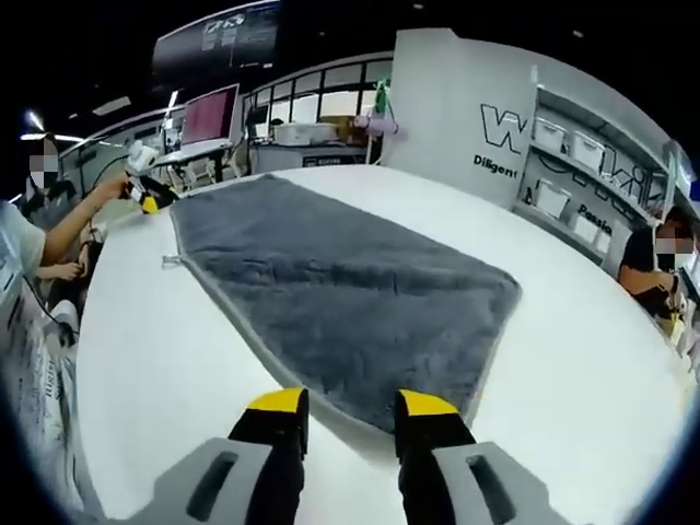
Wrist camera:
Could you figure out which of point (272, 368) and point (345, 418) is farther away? Point (272, 368).
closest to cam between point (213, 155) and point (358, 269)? Point (358, 269).
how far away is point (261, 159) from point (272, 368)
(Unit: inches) 114.1 inches.
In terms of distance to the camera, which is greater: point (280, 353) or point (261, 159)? Point (261, 159).
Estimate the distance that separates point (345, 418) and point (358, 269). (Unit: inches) 6.0 inches.
